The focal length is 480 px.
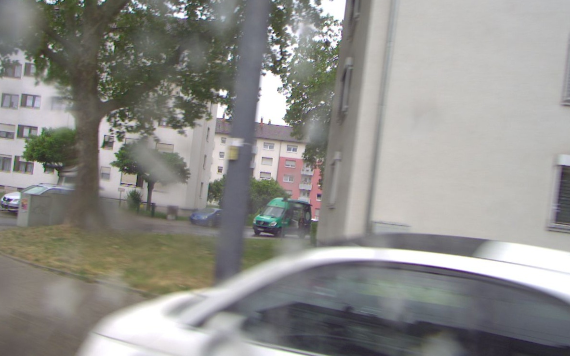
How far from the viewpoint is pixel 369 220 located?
10457 millimetres

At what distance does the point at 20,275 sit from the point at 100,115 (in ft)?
23.1

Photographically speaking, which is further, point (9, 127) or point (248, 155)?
point (9, 127)

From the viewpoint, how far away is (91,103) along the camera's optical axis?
13.1m

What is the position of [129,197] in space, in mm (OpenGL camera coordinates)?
(-13285, -1581, -39936)

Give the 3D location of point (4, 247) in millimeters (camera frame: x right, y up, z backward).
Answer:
(-5824, -1370, -9528)

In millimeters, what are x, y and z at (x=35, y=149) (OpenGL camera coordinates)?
(-15154, 1682, -28490)

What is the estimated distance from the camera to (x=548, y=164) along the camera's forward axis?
35.1ft

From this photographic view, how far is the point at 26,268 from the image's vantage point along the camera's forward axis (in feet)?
26.0

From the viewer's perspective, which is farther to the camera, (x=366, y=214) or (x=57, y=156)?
(x=57, y=156)

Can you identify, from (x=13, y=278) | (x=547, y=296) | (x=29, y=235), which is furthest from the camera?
(x=29, y=235)

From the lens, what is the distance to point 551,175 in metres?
10.6

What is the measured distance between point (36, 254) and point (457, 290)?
8.95m

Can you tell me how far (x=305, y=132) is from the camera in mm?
37708

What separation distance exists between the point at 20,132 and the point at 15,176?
12.7 feet

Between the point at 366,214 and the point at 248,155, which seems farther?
the point at 366,214

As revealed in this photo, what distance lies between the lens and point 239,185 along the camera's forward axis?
6.92 m

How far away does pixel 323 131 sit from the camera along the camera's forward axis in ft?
123

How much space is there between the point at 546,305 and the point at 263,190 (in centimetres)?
6296

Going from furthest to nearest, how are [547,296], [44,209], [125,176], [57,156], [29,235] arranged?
[125,176] > [57,156] > [44,209] > [29,235] > [547,296]

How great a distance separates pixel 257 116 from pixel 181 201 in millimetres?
36944

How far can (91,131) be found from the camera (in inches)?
517

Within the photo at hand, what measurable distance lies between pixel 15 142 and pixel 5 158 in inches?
66.9
